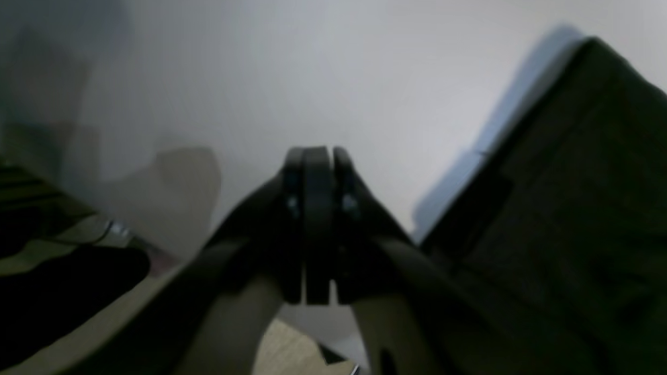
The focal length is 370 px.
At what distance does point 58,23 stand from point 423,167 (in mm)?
244

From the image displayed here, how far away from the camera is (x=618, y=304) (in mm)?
232

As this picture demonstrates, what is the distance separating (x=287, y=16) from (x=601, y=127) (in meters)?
0.198

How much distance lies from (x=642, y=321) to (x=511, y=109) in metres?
0.155

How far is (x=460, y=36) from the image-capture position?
22.3cm

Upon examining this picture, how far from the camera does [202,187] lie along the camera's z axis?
0.746ft

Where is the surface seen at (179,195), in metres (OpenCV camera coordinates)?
(-0.098, 0.005, 0.228)

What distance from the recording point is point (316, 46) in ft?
0.728

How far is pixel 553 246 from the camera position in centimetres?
22.9

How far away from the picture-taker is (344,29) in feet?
0.727

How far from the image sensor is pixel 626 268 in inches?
9.11

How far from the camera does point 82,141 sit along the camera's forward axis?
0.728 feet

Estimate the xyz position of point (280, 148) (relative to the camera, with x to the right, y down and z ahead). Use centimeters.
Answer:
(-3.3, -2.4, 22.6)

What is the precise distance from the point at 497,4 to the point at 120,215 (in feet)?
0.871

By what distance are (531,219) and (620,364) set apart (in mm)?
110

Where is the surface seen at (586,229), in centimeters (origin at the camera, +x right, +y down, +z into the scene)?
(15.3, 2.6, 22.9)

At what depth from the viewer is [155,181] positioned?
22.6 cm

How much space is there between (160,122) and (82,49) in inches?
2.60
